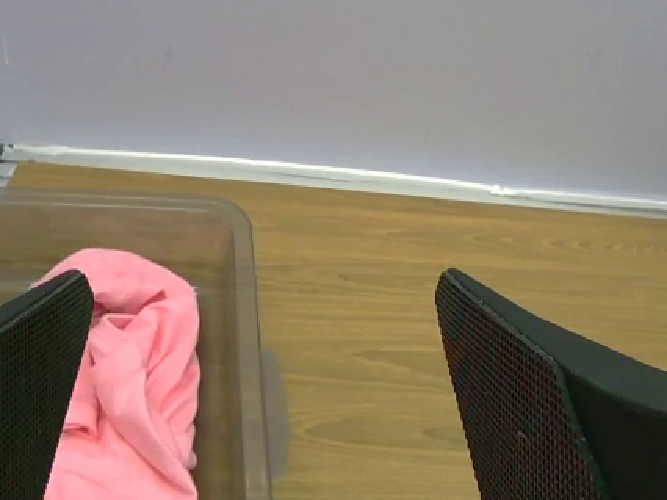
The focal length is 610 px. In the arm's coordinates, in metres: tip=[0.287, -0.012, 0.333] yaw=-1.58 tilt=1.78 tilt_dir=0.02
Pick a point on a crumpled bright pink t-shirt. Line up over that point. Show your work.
Crumpled bright pink t-shirt: at (133, 420)
Going straight down, the gripper lands: below the image
Error right in the image ≈ -0.061 m
Error up in the image ≈ 0.117 m
Image right, in the arm's axes = (cos(yaw), sin(yaw)) = (cos(-1.58), sin(-1.58)) = (-0.009, -1.000)
Image up, in the arm's axes = (-sin(yaw), cos(yaw)) = (1.000, -0.009)
Move = error right × image right + error up × image up = -0.061 × (-0.009, -1.000) + 0.117 × (1.000, -0.009) = (0.118, 0.060) m
Goal = tip + move = (0.287, -0.012) + (0.118, 0.060) = (0.405, 0.048) m
Length of the move = √(0.118² + 0.060²) = 0.132 m
Lined up before moving (within 0.02 m)? 0.132 ≥ 0.02, so no
